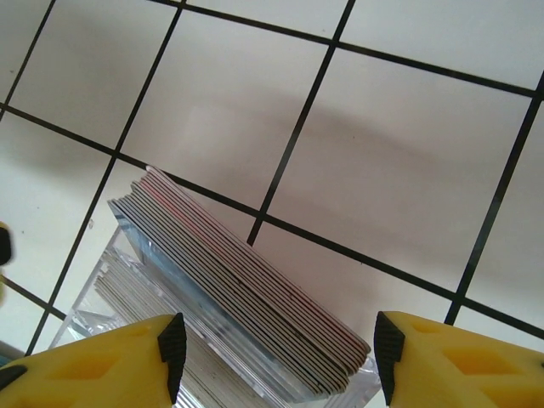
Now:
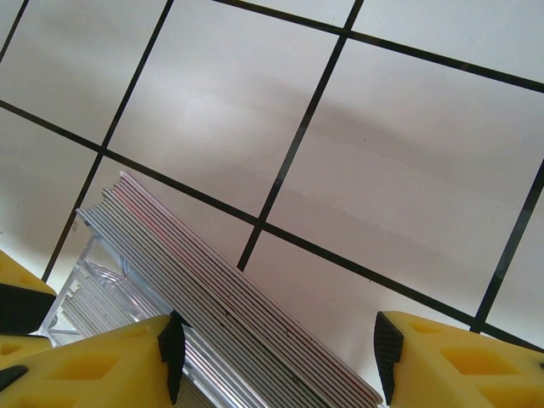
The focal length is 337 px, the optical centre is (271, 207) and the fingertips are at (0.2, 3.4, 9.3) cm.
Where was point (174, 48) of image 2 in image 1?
[180, 60]
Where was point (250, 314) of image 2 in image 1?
[259, 282]
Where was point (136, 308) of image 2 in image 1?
[158, 287]
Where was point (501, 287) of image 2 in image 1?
[479, 264]
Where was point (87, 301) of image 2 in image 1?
[117, 280]
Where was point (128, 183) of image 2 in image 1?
[154, 176]
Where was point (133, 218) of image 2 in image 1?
[158, 205]
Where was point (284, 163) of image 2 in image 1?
[281, 163]
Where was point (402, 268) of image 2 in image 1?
[388, 251]
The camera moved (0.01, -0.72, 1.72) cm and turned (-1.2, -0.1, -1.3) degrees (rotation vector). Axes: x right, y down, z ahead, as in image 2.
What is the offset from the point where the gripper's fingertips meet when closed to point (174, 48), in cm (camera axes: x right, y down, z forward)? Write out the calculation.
Same point in image 1: (180, 60)
Lens distortion: small
Corrected for the turn = (180, 60) rotated by (1.2, 0.1, 1.3) degrees = (183, 50)
Disparity in x = 183 - 174 = 9 px, too small to triangulate
Estimated depth ≈ 18.1 cm
Right of the camera = (x - centre x) · depth / focal length = (174 - 271) · 18.1 / 337 = -5.2 cm
Down from the camera = (y - centre y) · depth / focal length = (48 - 207) · 18.1 / 337 = -8.5 cm
Offset = (right, down, depth) - fingertips = (-5.2, -8.5, 18.1) - (0.2, 3.4, 9.3) = (-5.4, -11.9, 8.8) cm
Between the fingers? no
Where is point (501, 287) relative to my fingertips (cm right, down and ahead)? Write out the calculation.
Same point in image 1: (479, 264)
Lens distortion: small
Corrected for the turn = (479, 264) rotated by (1.2, 0.1, 1.3) degrees = (478, 262)
Disparity in y = 262 - 287 = -25 px
Pixels from centre = 262 - 207 = 55 px
Depth = (focal length · move down - pixels from centre · move ahead) / disparity = (337 · (-0.72) - 55 · 1.72) / (-25) = (-242.64 - 94.6) / (-25) = -337.24 / (-25) = 13.5 cm
Right of the camera ≈ 9.4 cm
Down from the camera ≈ 3.3 cm
Offset = (right, down, depth) - fingertips = (9.4, 3.3, 13.5) - (0.2, 3.4, 9.3) = (9.2, -0.1, 4.2) cm
Between the fingers? no
